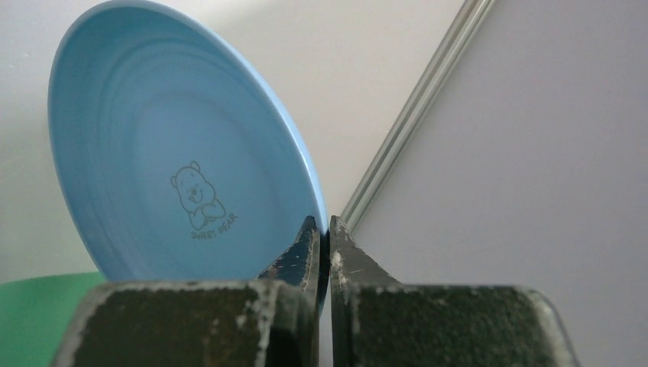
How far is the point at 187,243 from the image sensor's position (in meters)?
0.21

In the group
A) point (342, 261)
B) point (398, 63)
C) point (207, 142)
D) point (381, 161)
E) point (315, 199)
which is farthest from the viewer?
point (381, 161)

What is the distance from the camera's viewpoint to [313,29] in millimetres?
411

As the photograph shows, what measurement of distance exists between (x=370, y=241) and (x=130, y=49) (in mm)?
524

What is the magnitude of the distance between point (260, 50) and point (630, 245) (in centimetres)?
48.8

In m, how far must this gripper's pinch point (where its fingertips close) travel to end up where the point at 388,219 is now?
0.47

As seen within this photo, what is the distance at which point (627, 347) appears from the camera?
0.37 m

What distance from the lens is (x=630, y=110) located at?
388 millimetres

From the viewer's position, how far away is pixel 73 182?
210 mm

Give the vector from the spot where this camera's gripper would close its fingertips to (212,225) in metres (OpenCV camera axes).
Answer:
(-0.068, 0.007, 0.047)

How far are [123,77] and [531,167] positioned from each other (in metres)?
0.48

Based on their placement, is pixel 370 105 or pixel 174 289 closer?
pixel 174 289

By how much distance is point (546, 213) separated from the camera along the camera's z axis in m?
0.44

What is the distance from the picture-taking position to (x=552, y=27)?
45.0 centimetres

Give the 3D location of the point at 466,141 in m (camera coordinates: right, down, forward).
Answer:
(0.222, -0.070, 0.520)

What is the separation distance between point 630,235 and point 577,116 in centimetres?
15.6

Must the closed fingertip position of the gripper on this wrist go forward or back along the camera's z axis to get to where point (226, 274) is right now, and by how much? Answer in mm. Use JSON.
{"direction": "forward", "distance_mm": 52}

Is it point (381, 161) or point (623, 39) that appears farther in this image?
point (381, 161)

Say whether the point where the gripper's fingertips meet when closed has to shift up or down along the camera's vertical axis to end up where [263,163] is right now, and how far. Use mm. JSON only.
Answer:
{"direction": "up", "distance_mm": 28}

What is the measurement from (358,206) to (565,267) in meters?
0.33

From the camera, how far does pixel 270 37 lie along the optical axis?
0.39m

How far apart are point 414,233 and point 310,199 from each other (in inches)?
18.40

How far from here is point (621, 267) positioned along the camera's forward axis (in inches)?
14.93

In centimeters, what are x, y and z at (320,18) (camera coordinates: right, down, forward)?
(-0.8, -20.7, 40.7)

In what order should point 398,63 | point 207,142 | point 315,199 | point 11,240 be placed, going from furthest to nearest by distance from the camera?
point 398,63, point 11,240, point 207,142, point 315,199

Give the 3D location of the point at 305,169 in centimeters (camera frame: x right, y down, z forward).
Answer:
(-0.8, -0.6, 12.8)

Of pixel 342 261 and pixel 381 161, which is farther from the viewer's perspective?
pixel 381 161
